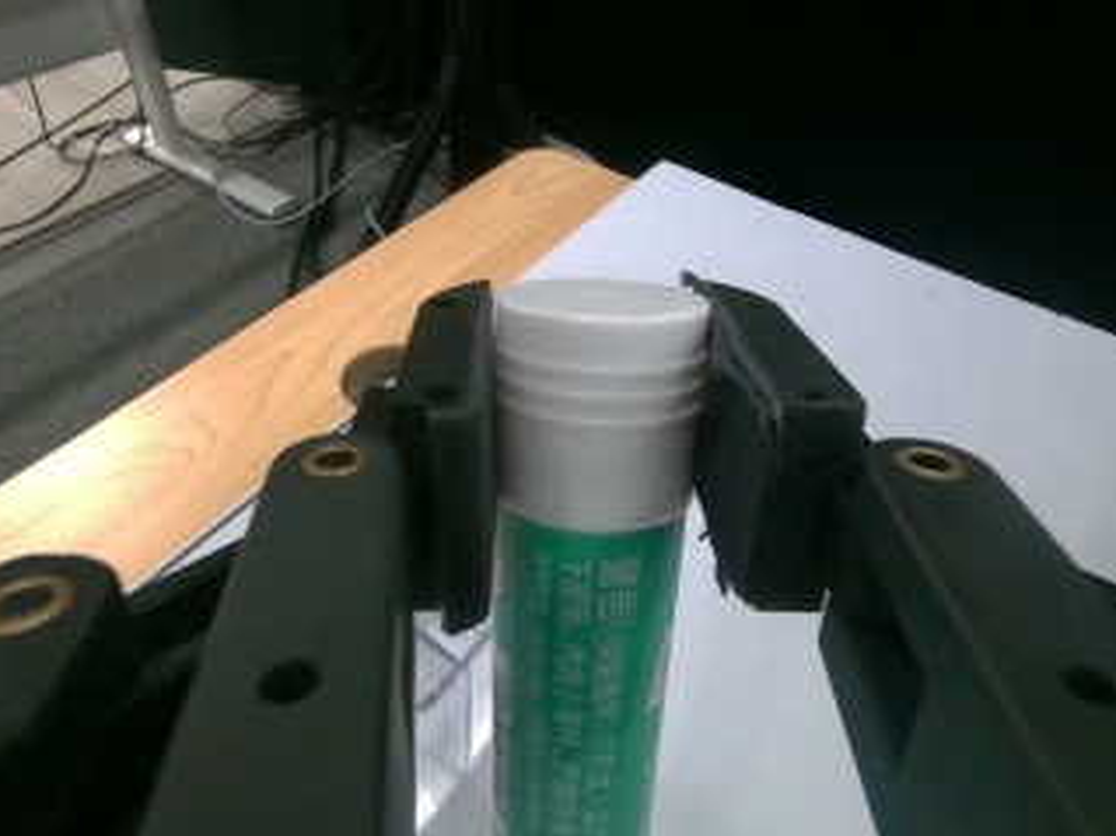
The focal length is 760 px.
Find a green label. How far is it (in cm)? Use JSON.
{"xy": [585, 585], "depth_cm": 10.2}
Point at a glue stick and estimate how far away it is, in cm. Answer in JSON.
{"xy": [596, 365], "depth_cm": 9.4}
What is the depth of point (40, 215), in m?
1.45
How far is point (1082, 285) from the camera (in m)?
0.83
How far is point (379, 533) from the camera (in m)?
0.07
